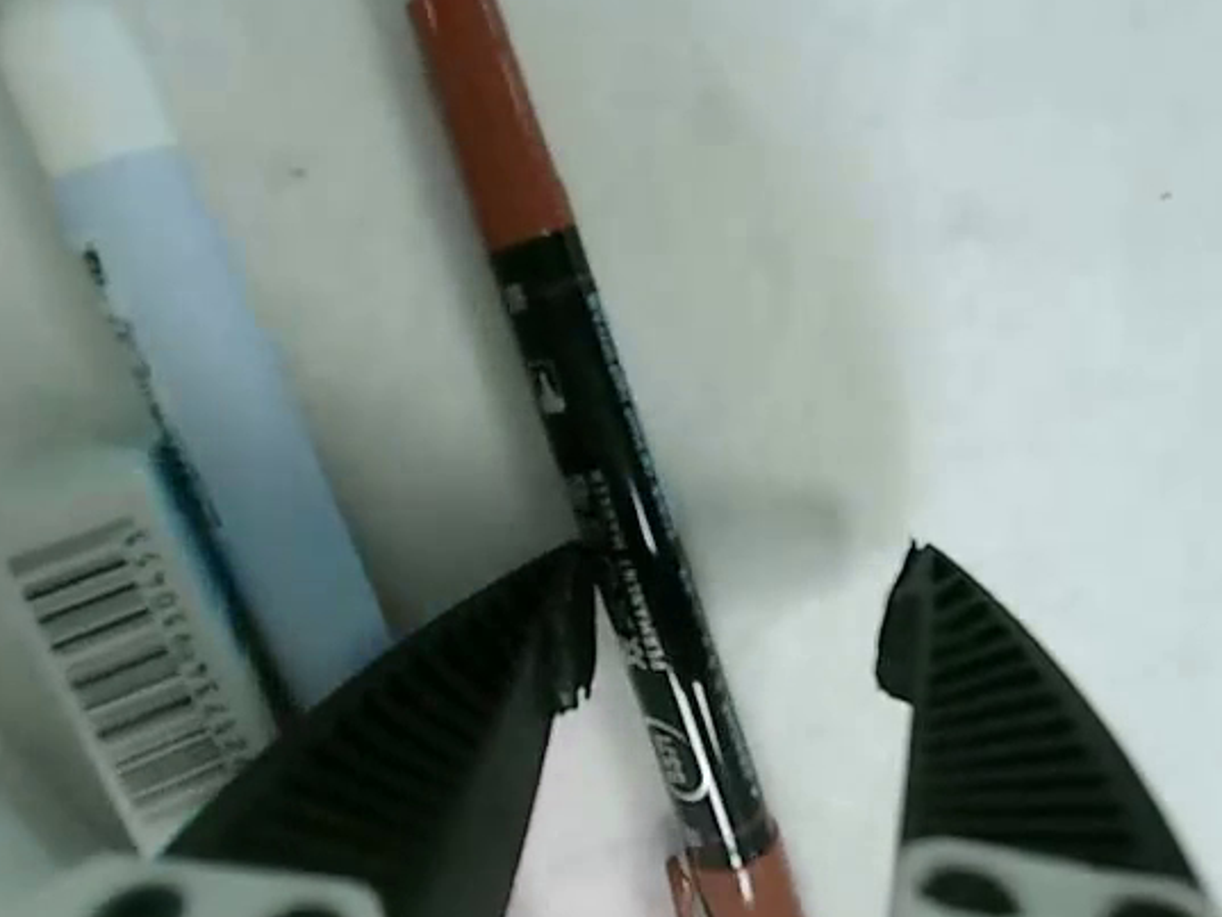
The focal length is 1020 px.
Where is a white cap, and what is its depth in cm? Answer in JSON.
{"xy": [76, 71], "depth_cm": 11.0}
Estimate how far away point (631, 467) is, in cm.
13.6
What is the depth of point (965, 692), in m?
0.105
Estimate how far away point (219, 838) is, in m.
0.085
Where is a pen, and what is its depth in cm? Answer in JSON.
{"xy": [135, 221], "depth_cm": 11.4}
